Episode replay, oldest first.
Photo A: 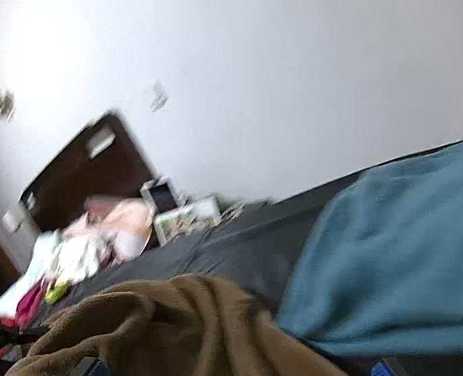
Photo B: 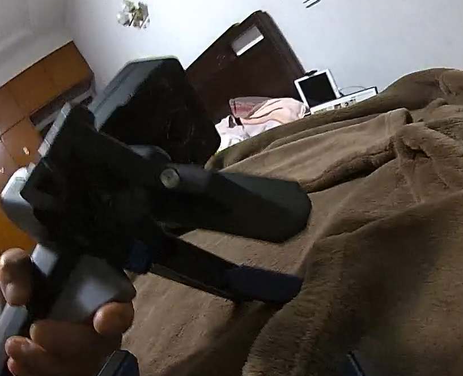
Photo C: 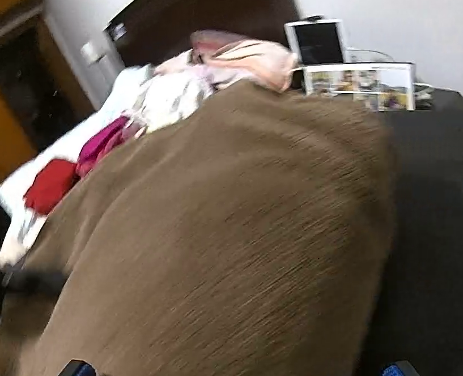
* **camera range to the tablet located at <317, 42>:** 84.5 cm
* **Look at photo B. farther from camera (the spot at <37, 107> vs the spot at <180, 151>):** the spot at <37, 107>
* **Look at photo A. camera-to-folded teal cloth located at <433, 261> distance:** 22.8 cm
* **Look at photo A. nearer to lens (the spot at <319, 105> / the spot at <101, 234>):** the spot at <319, 105>
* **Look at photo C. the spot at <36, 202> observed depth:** 112.6 cm
